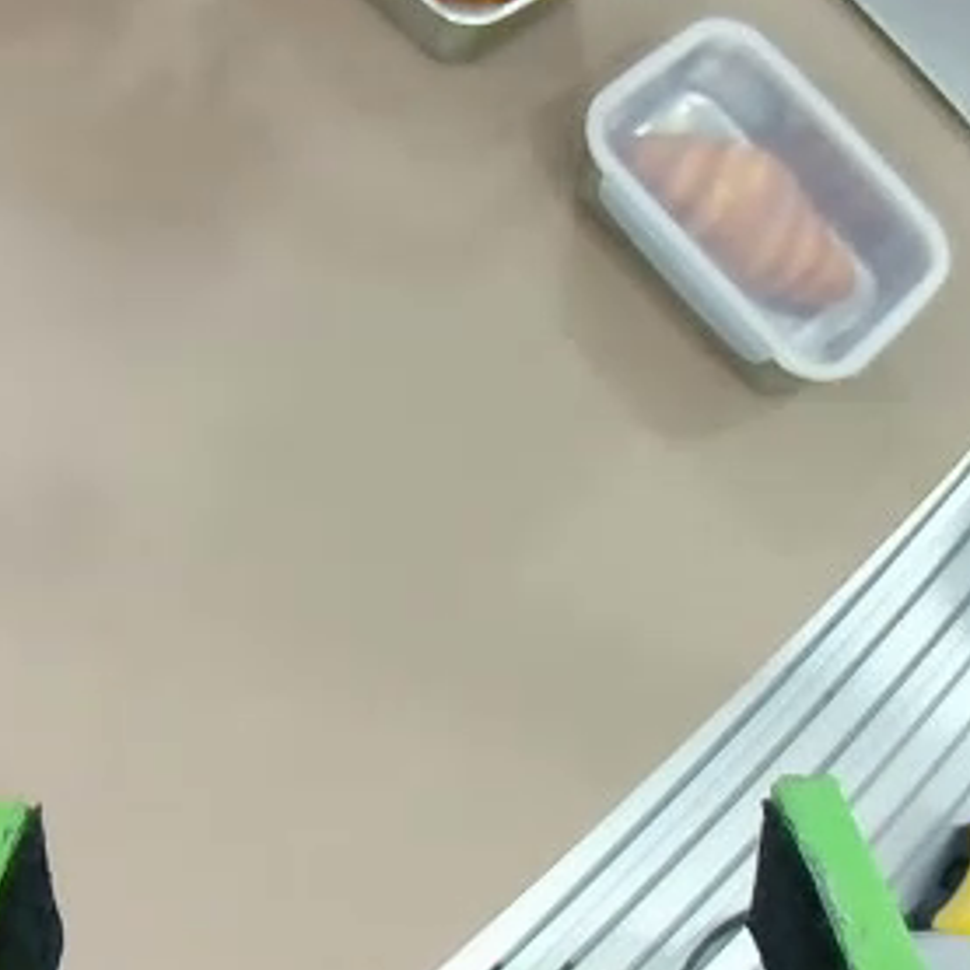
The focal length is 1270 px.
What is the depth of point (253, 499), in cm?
60.4
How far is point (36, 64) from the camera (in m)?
0.644
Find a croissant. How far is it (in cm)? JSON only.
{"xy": [730, 190], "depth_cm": 66.1}
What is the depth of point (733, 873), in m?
0.733
